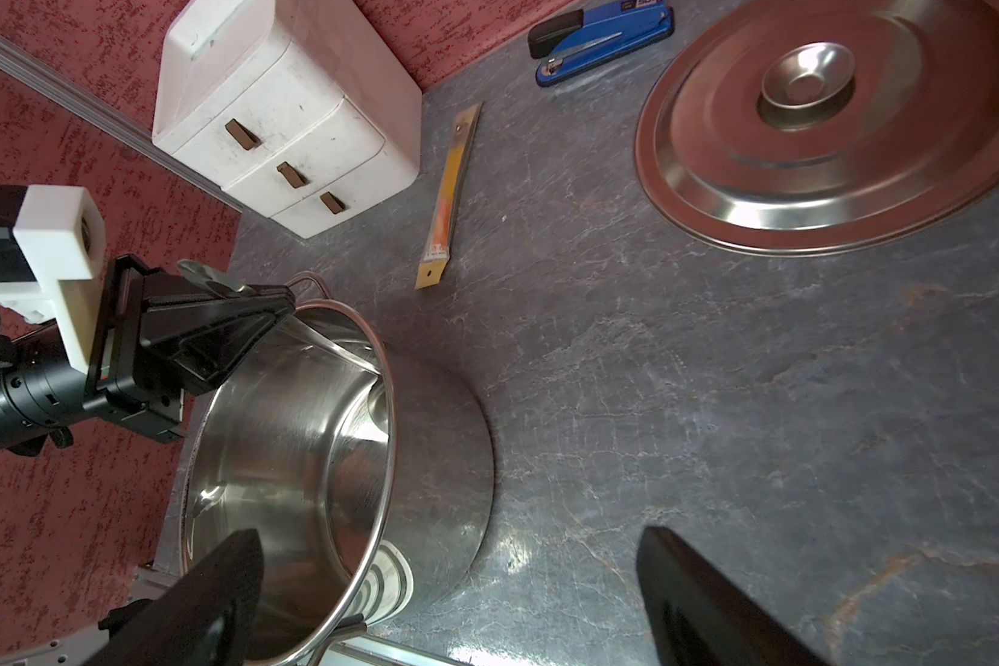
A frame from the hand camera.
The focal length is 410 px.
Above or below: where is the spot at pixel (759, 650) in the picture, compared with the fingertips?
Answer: below
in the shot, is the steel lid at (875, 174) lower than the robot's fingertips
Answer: nope
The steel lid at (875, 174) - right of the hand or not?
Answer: yep
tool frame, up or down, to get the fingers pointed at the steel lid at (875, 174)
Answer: up
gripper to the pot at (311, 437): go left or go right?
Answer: left
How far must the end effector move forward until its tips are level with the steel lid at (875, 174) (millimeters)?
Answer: 250 millimeters
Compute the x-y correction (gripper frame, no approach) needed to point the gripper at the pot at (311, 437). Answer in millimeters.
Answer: left: 165 millimeters; down: 247 millimeters
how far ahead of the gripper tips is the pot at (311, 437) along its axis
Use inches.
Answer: 12.6 inches
